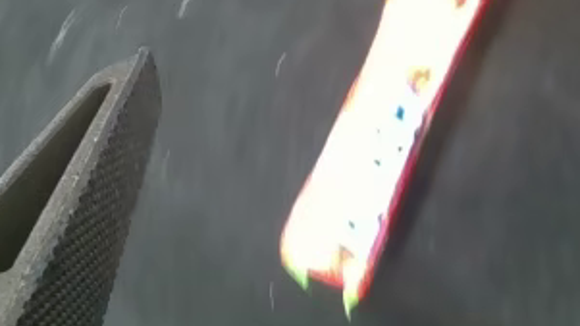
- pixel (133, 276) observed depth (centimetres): 23.9
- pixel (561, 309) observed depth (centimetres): 19.7
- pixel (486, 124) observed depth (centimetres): 19.3
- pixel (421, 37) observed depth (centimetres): 17.7
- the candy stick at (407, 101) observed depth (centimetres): 18.1
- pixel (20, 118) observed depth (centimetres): 24.1
